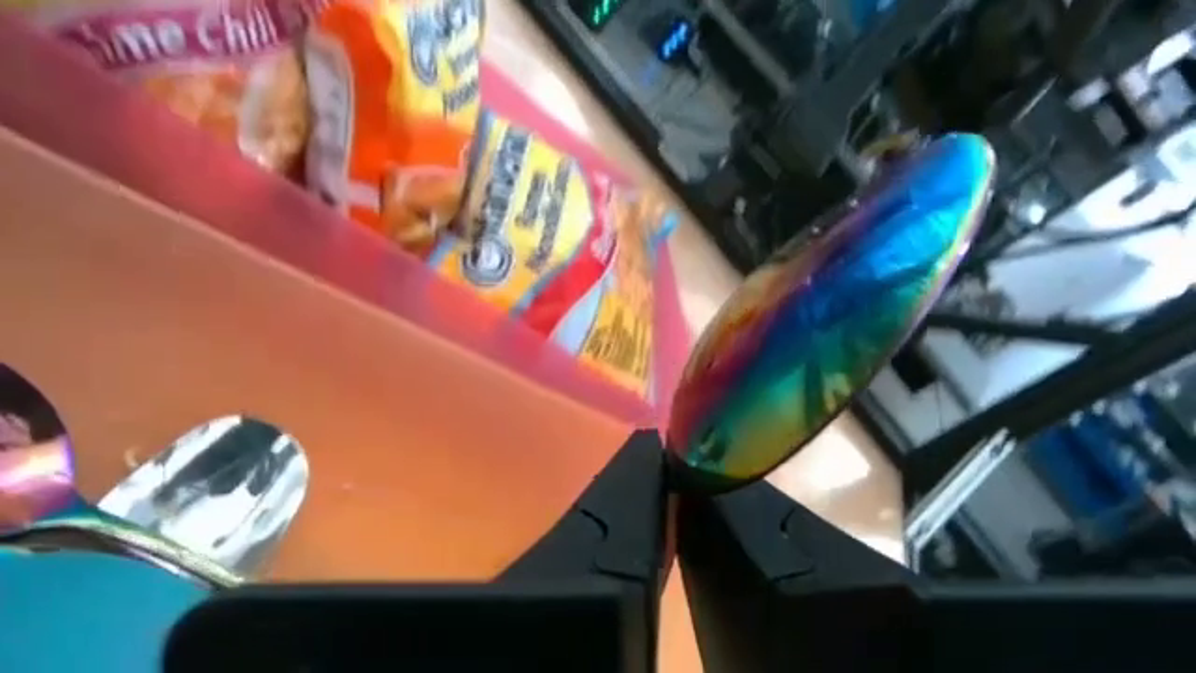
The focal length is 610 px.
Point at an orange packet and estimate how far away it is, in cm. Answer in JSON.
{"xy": [393, 49], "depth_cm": 18.6}
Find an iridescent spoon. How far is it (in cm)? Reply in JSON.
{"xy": [819, 316], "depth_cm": 6.9}
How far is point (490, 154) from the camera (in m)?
0.261
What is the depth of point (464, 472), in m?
0.198
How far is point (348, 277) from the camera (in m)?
0.172
